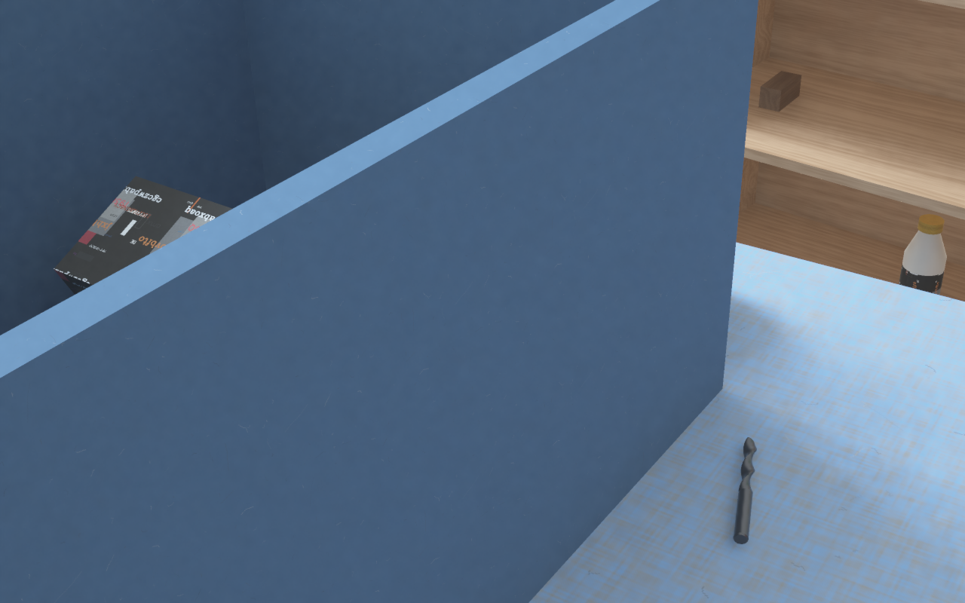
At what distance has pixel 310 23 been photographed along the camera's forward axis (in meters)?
0.657

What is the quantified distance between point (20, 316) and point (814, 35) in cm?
142.7

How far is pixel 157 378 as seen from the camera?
0.291 meters

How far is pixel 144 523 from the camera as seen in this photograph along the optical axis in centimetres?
30.2

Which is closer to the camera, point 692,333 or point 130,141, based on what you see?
point 692,333

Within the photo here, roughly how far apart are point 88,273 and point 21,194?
0.225 feet

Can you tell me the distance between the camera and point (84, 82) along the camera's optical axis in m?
0.607

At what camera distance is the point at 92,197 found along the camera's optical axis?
2.071 feet

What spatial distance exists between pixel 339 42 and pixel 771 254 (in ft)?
0.911

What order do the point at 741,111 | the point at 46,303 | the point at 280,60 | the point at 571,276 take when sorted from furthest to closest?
the point at 280,60
the point at 46,303
the point at 741,111
the point at 571,276

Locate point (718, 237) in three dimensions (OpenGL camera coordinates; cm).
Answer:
(10.4, 2.8, -56.1)

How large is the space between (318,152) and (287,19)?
0.074m

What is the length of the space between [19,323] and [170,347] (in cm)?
35.8

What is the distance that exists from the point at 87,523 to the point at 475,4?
1.209ft

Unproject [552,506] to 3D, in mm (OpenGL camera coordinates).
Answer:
(28, -80, -495)

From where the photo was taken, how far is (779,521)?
0.540 m

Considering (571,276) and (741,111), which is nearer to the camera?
(571,276)

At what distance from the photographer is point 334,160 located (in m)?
0.339

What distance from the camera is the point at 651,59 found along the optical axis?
17.97 inches

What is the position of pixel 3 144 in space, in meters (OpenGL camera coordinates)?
(-0.219, 0.072, -0.579)

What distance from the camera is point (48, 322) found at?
0.891 feet

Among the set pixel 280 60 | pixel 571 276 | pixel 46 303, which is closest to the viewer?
pixel 571 276
